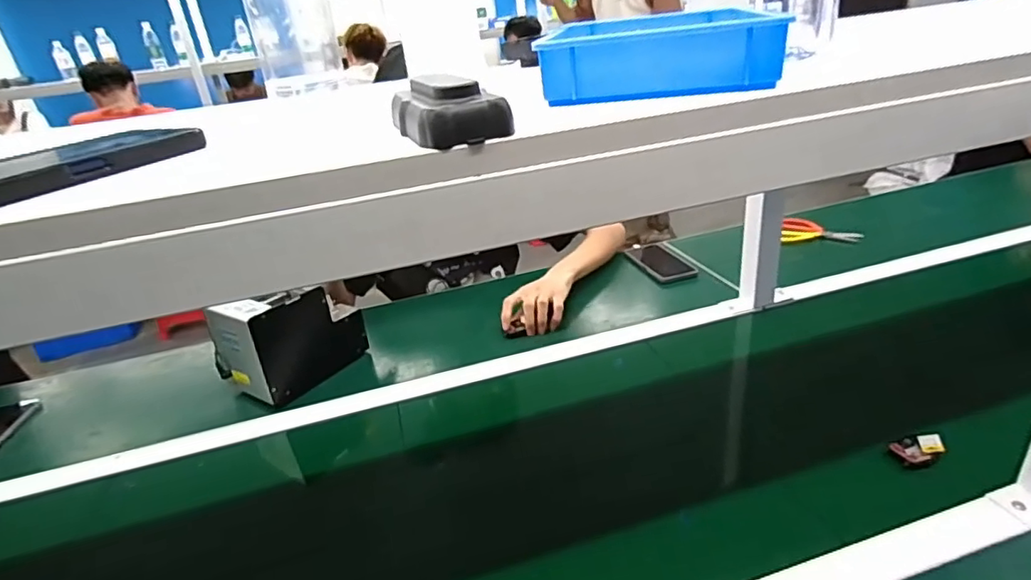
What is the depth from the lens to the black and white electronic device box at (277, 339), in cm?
84.3
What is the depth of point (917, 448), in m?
0.599
